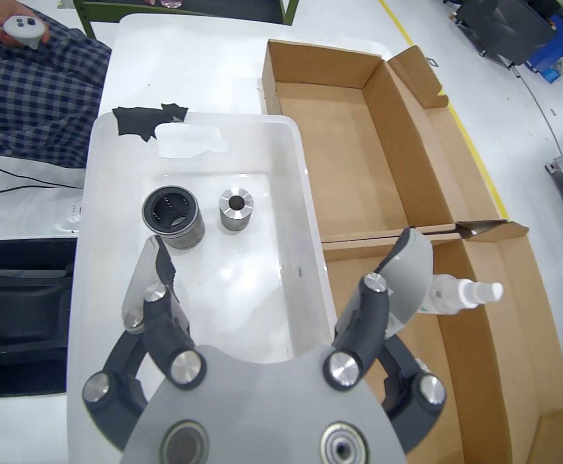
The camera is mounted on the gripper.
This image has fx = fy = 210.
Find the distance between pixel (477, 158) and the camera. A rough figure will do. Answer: Approximately 1446mm
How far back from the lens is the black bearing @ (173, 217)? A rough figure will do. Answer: Approximately 240mm
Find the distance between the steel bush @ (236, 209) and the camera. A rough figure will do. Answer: Approximately 251mm
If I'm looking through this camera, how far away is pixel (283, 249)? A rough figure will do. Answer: Approximately 275mm
